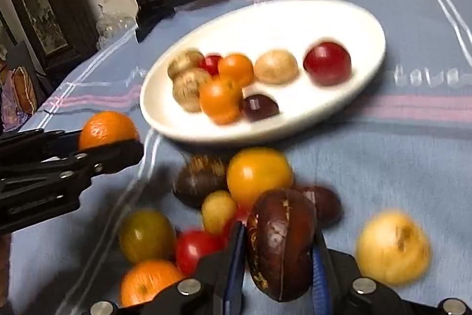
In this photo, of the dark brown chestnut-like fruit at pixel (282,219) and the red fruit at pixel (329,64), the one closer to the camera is the dark brown chestnut-like fruit.
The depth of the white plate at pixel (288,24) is 35.4 cm.
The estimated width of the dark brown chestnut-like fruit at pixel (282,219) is 2.1 cm.
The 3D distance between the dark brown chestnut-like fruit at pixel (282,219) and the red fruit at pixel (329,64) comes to 17.5 cm.
